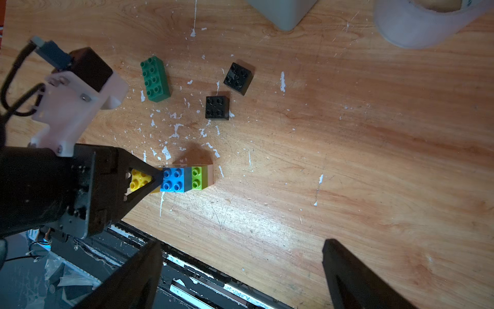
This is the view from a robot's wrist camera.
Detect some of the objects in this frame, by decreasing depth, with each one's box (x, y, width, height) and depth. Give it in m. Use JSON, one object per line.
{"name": "lime green toy brick", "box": [140, 56, 31, 46], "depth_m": 0.295}
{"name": "black toy brick", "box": [205, 96, 25, 24], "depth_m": 0.263}
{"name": "black toy brick", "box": [224, 63, 29, 33], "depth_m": 0.254}
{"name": "lime green toy brick", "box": [192, 165, 16, 25], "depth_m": 0.249}
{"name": "yellow toy brick", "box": [129, 169, 23, 23], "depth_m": 0.214}
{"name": "translucent tape roll", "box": [374, 0, 120, 49], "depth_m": 0.189}

